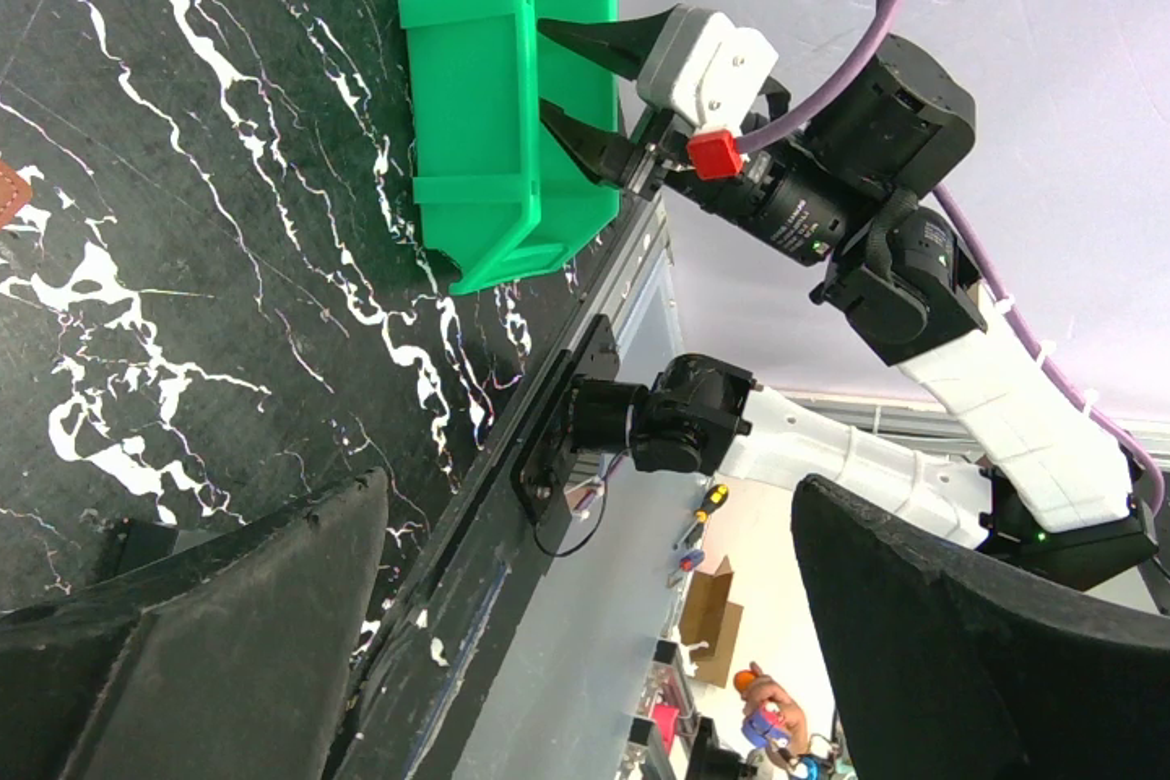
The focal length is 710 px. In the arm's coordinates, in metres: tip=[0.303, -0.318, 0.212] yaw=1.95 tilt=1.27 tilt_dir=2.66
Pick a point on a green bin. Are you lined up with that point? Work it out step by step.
Green bin: at (511, 207)
Going straight down, the gripper lands at: (19, 404)
Gap right in the image ≈ 0.205 m
Gap up in the image ≈ 0.070 m
Image right, in the arm's axes = (cos(yaw), sin(yaw)) = (cos(1.95), sin(1.95)) = (-0.370, 0.929)
Image up, in the arm's axes = (-sin(yaw), cos(yaw)) = (-0.929, -0.370)
Move = gap right × image right + gap up × image up = 0.205 × (-0.370, 0.929) + 0.070 × (-0.929, -0.370) = (-0.141, 0.165) m
New position = tip + move = (0.303, -0.318) + (-0.141, 0.165) = (0.162, -0.153) m
Distance to move = √((-0.141)² + 0.165²) = 0.217 m
Lined up (within 0.02 m)? 0.217 ≥ 0.02, so no
